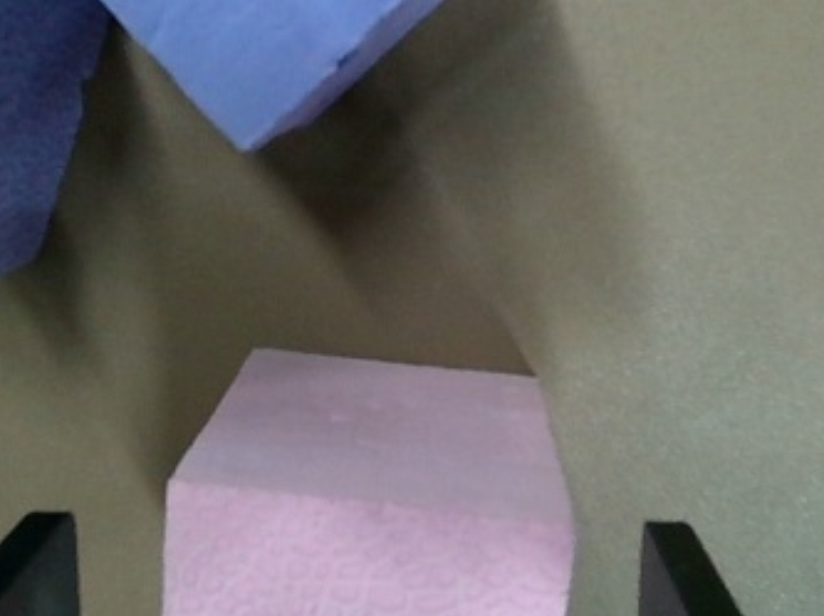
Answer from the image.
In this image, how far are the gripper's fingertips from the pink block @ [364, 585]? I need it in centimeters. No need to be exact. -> About 3 centimeters
